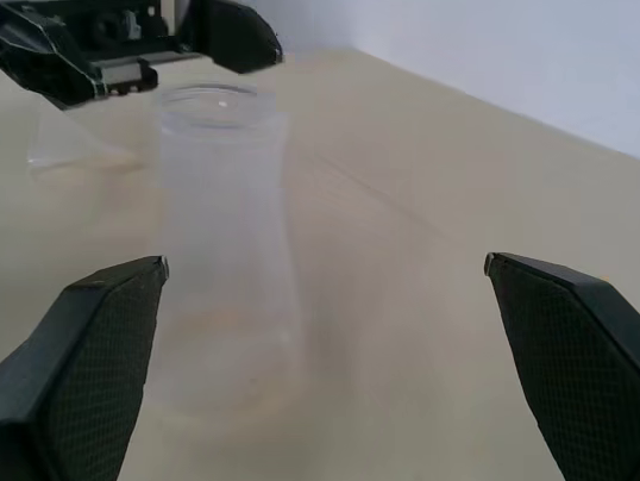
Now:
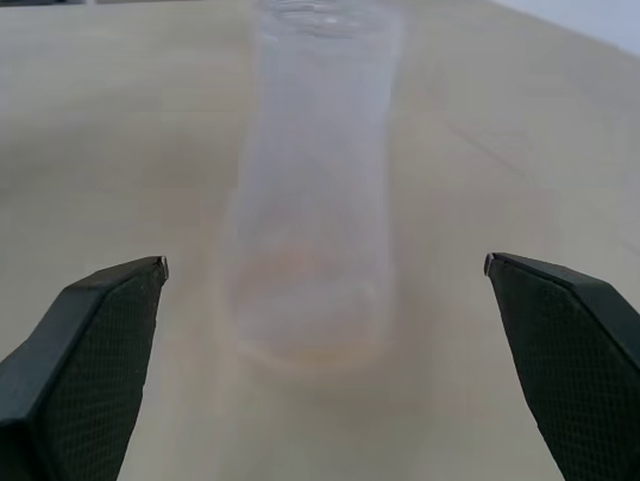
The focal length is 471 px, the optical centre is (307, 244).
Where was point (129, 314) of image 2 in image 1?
on the gripper
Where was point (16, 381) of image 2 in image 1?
on the gripper
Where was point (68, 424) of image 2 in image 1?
on the gripper
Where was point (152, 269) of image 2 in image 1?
on the gripper
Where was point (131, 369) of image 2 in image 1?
on the gripper
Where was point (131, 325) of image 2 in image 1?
on the gripper
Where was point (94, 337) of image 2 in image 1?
on the gripper
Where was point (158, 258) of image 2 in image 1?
on the gripper
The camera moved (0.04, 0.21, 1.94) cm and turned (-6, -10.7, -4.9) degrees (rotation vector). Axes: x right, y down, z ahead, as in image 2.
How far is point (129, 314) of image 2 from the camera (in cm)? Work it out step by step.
Same point in image 1: it moves with the camera, so can't triangulate
Depth ≈ 8.0 cm
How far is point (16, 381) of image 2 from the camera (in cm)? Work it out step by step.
Same point in image 1: it moves with the camera, so can't triangulate
Depth ≈ 5.8 cm
